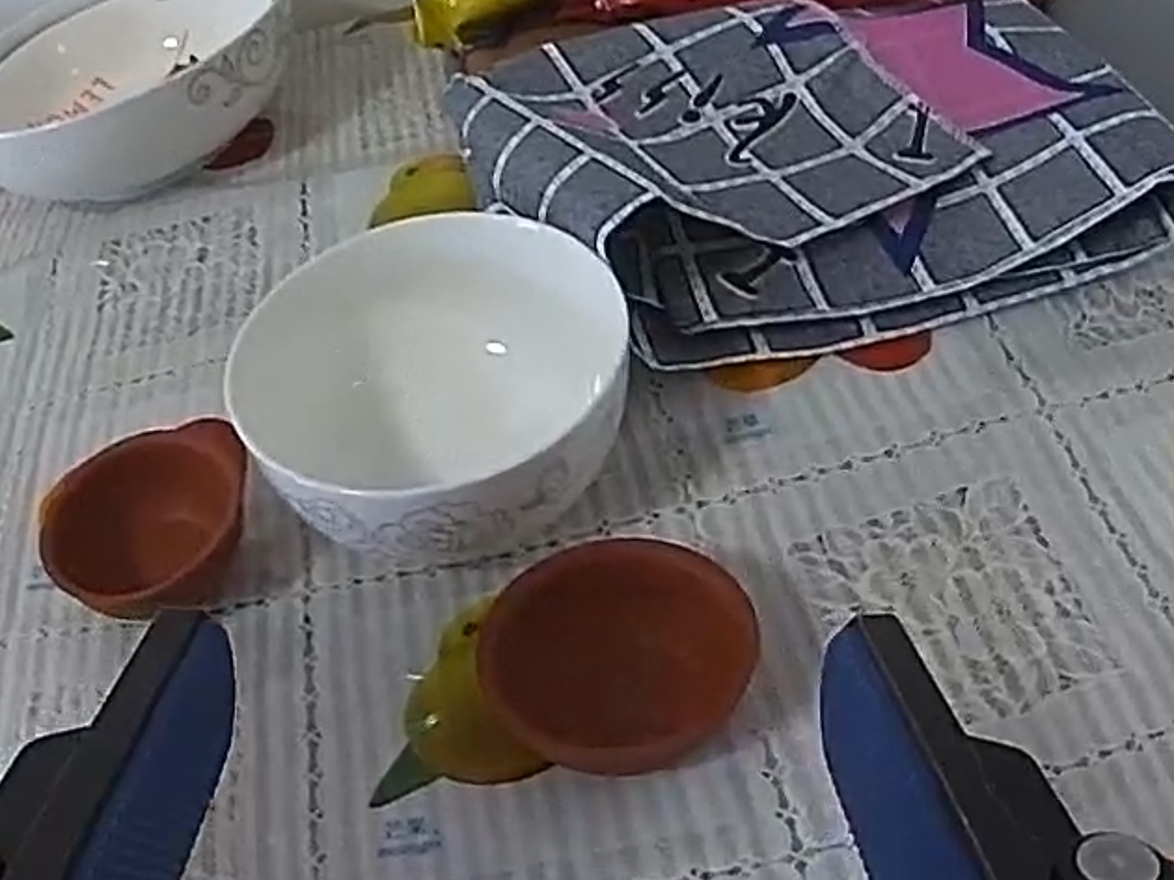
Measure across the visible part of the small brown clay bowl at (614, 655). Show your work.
Real size ≈ 7.1 cm
Edges: (477, 657), (757, 657)
Size in the image = 757 − 477 = 280 px
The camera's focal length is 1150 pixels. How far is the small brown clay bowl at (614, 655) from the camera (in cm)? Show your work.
Depth = focal length × real size / size in the image = 1150 × 7.1 / 280 = 29.2 cm
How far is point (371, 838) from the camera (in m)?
0.282
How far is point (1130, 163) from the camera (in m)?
0.365
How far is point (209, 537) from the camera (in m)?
0.357
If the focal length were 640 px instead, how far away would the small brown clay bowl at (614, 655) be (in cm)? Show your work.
Depth = focal length × real size / size in the image = 640 × 7.1 / 280 = 16.2 cm
